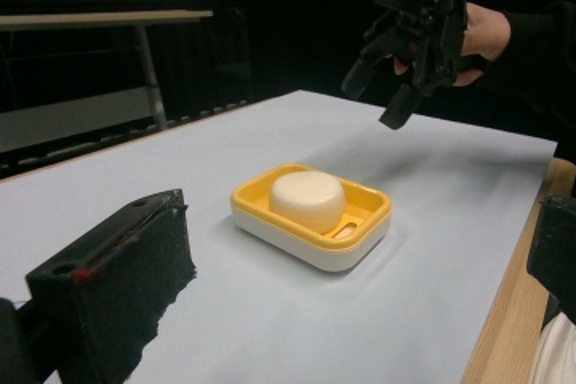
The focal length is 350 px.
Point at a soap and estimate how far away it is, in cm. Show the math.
Position in the image: (308, 199)
Opposite edges: (275, 180), (343, 212)
Apparent size = sqrt((343 - 275)**2 + (212 - 180)**2) = 75 px
True size ~ 6.6 cm
Distance from the camera = focal length * true size / apparent size = 350 * 6.6 / 75 = 30.8 cm
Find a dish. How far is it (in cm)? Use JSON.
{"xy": [308, 232], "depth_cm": 26.5}
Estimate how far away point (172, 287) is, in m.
0.080
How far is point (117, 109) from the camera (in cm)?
169.7
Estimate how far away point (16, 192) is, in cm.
38.1
